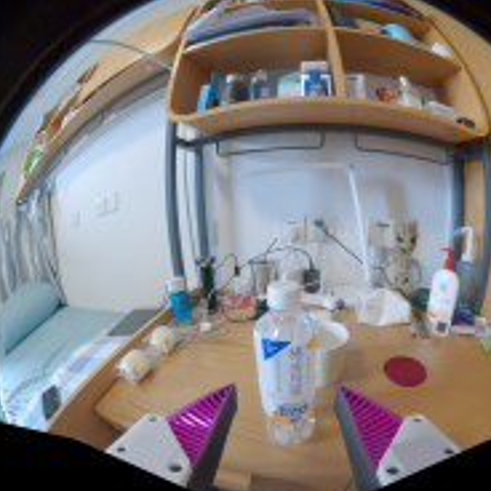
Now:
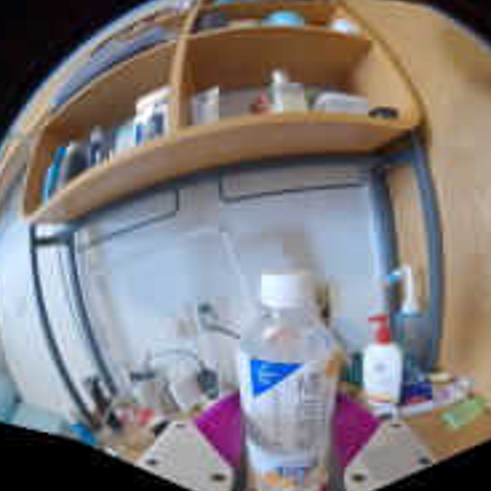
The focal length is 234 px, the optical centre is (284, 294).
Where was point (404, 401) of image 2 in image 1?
[454, 322]
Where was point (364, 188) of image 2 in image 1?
[447, 167]
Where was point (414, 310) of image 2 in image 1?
[470, 261]
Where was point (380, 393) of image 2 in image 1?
[439, 310]
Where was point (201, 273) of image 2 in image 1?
[321, 196]
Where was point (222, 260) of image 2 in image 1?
[340, 190]
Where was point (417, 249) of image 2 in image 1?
[478, 220]
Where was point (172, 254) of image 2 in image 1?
[300, 177]
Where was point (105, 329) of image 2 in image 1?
[220, 227]
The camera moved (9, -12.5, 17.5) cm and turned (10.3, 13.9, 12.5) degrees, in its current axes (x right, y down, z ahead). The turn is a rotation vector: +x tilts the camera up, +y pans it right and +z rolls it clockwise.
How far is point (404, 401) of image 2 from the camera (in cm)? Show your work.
Same point in image 1: (454, 322)
Lens distortion: too large to triangulate
Depth by eye ≈ 37.2 cm
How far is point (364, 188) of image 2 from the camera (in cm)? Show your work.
Same point in image 1: (447, 167)
Lens distortion: too large to triangulate
Depth by eye ≈ 55.1 cm
